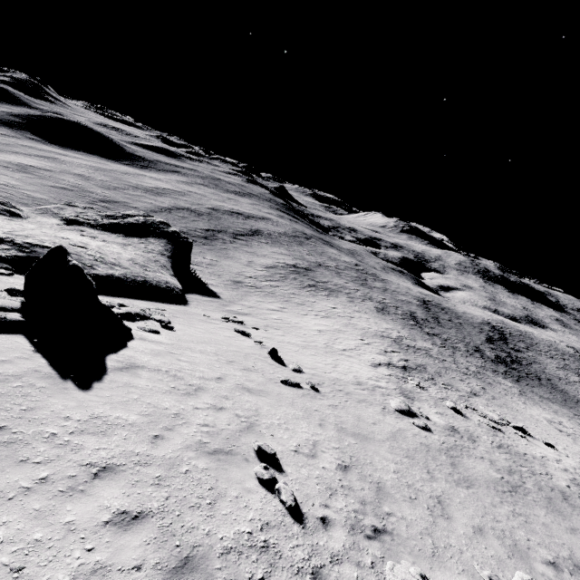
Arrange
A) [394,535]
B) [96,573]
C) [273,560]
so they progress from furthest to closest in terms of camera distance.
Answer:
[394,535] → [273,560] → [96,573]

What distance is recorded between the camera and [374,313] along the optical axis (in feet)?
150

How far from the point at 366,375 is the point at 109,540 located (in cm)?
1776

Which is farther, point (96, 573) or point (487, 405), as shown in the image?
point (487, 405)

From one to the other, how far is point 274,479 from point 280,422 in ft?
8.90

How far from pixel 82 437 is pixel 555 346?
320 feet

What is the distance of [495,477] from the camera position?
11977 millimetres

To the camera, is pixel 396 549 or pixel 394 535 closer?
pixel 396 549

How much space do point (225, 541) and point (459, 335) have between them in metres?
58.3

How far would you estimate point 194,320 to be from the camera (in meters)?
20.0

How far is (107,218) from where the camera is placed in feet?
121

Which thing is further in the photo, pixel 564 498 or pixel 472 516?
pixel 564 498

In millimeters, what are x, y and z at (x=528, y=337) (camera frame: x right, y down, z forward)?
(58979, 11751, 71625)

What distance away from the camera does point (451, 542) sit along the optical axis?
7.36 meters

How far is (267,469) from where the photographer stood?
6949mm

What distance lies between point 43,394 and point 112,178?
88931mm

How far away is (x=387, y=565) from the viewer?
229 inches

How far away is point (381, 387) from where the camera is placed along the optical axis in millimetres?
18484

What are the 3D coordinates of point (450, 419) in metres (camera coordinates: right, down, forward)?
(9.61, 7.72, 17.33)

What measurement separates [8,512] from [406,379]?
2362cm

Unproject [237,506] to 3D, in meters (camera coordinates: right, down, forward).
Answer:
(-1.02, 4.25, 5.70)

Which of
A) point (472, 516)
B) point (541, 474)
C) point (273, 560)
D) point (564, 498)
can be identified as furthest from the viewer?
point (541, 474)

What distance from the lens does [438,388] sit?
24.0 meters
